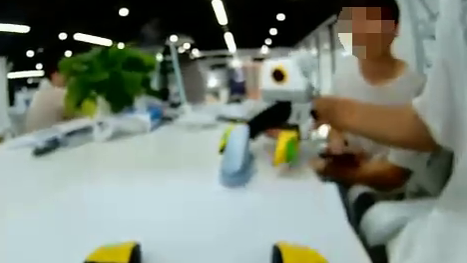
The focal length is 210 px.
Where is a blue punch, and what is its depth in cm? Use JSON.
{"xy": [237, 161], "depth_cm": 20.0}
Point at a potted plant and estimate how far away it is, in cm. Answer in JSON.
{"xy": [111, 76], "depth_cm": 47.2}
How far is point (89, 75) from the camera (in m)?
0.458
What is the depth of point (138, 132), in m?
0.522
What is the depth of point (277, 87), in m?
0.302
